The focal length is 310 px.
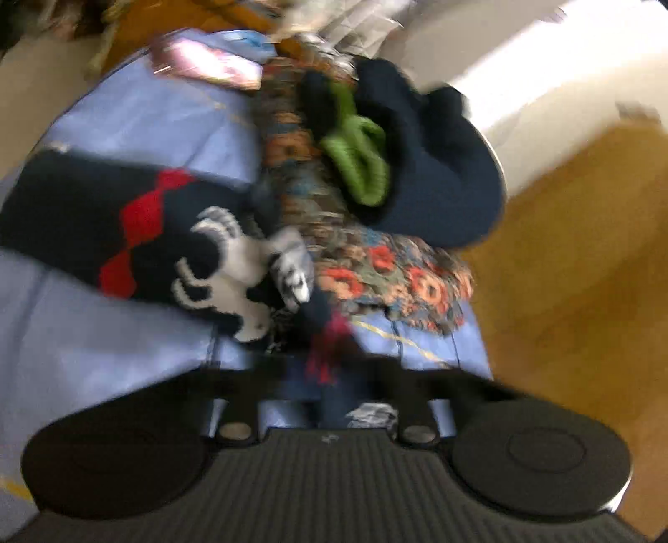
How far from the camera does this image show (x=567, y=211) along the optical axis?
38.8 centimetres

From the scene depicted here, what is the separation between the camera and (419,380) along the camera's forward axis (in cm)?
8.0

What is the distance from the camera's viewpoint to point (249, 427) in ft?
0.201

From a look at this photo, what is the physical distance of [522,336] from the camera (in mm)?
401

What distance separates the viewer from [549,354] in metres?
0.360

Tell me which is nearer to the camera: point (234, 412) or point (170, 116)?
point (234, 412)

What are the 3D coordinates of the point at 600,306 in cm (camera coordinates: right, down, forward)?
(36.1, 2.9, 31.7)

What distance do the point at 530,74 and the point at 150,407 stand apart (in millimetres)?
727

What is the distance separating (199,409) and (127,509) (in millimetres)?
33

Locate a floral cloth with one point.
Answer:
(375, 267)

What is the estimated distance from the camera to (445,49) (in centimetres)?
46.8

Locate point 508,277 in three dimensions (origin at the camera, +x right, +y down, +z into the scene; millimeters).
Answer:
(270, -14, 449)

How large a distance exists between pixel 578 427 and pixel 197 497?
0.278ft

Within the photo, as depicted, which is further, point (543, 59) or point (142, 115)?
point (543, 59)

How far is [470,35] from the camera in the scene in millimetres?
423

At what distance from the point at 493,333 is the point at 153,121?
511 millimetres

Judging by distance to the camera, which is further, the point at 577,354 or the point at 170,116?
the point at 577,354

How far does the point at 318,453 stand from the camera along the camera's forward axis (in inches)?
2.19
